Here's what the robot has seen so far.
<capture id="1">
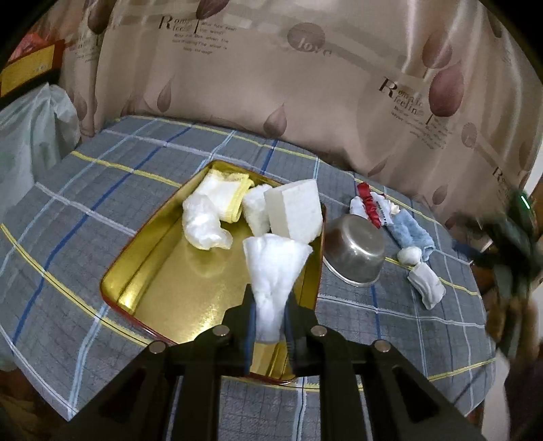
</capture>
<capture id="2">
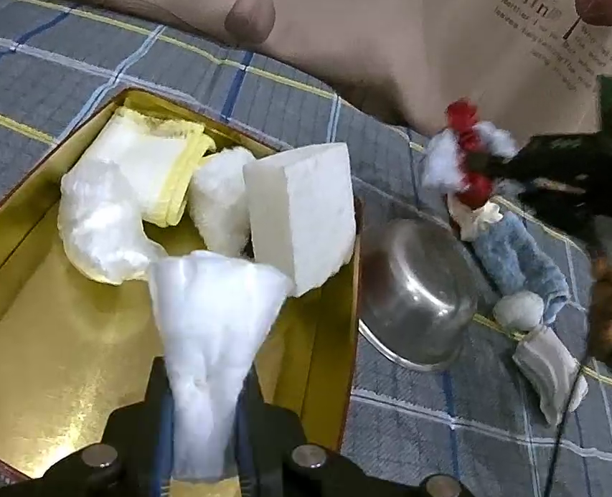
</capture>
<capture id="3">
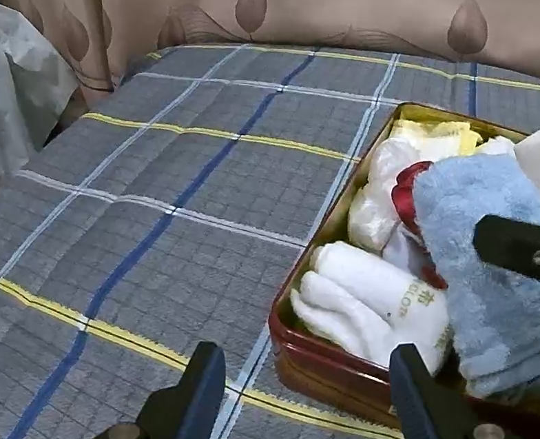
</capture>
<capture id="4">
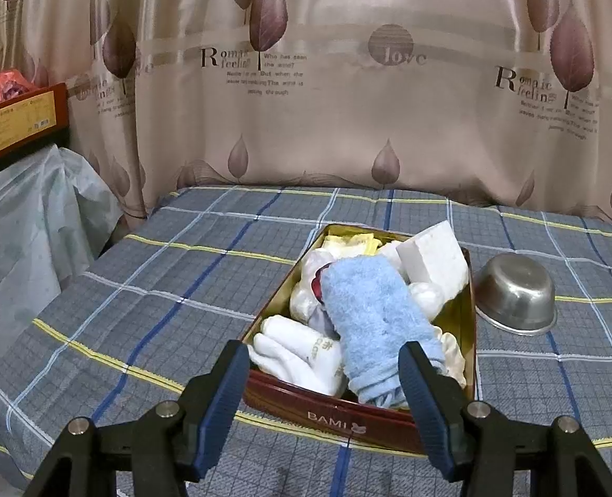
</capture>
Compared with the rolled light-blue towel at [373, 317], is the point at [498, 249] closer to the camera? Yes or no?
no
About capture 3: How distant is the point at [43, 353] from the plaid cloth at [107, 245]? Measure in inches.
3.6 in
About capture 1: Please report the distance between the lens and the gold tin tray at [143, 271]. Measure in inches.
7.5 in
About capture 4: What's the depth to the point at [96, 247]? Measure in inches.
32.2 in
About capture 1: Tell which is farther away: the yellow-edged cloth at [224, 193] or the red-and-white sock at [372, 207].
the red-and-white sock
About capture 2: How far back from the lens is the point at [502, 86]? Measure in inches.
18.6 in
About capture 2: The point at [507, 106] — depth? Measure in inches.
19.5 in
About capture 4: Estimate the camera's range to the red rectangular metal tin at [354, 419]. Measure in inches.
7.4 in
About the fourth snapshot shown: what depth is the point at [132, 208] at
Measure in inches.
25.1 in
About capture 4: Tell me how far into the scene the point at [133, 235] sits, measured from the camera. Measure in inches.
19.1 in
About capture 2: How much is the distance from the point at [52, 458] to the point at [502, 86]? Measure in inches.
21.7 in
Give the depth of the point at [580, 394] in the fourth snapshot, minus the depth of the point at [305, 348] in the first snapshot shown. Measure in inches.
5.0 in
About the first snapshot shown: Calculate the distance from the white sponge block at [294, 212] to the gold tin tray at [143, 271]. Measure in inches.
6.9 in
